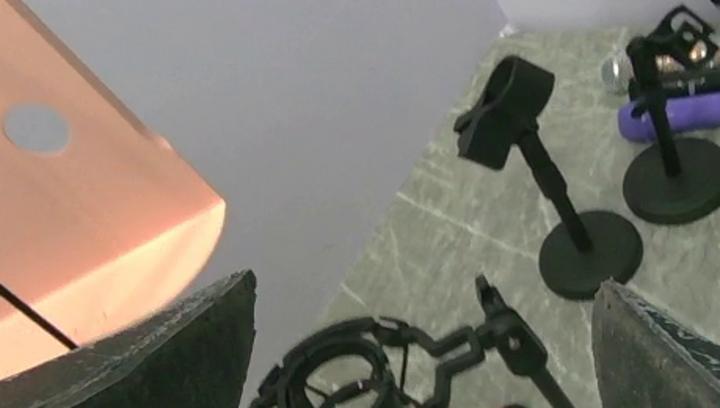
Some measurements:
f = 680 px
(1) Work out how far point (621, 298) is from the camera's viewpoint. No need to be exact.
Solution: ~0.12 meters
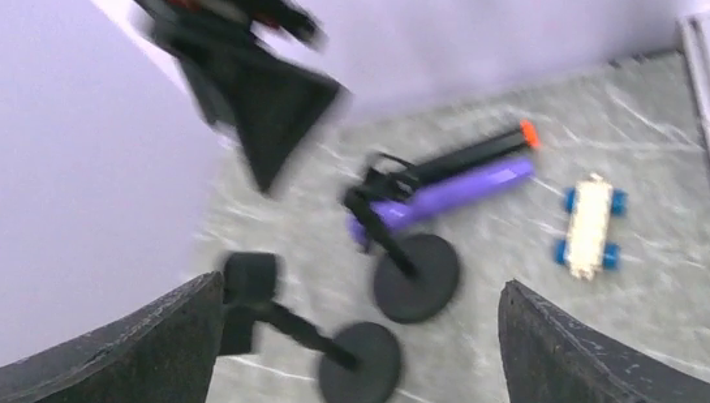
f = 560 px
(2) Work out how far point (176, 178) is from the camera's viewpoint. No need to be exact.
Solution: ~0.88 meters
